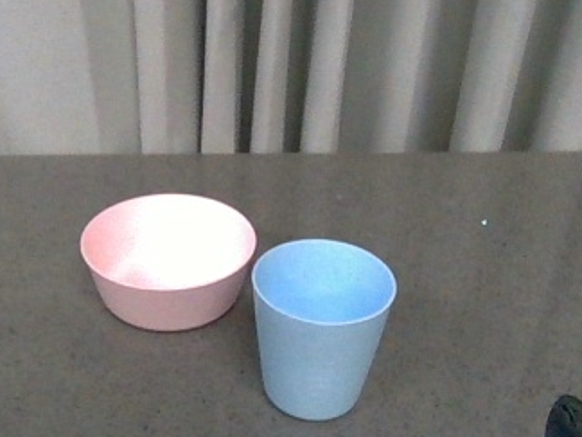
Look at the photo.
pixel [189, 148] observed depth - 72 cm.
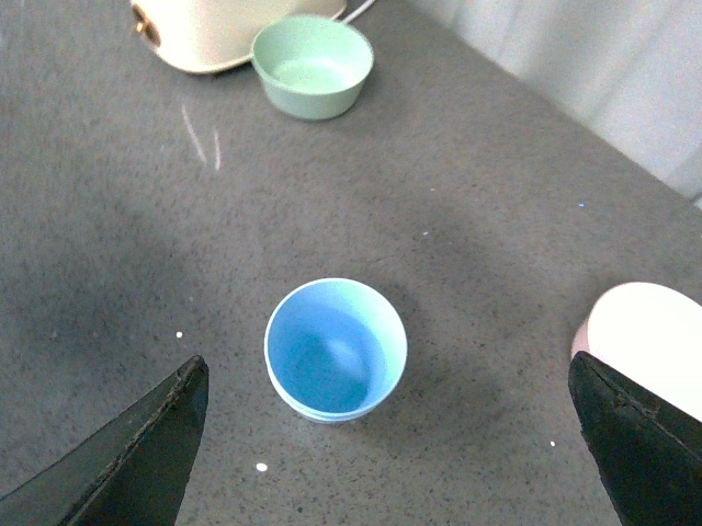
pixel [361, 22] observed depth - 55 cm.
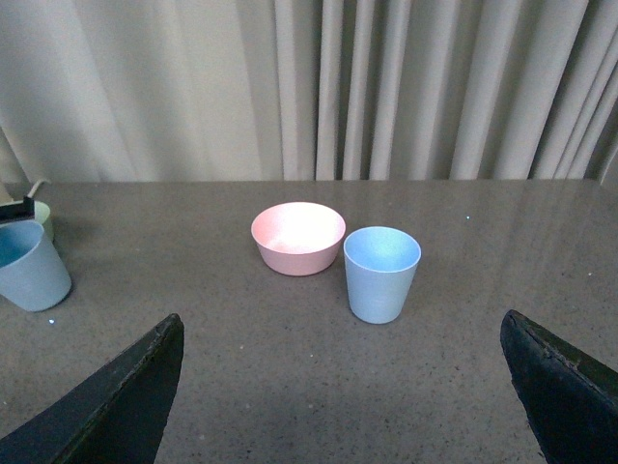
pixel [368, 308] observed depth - 40 cm.
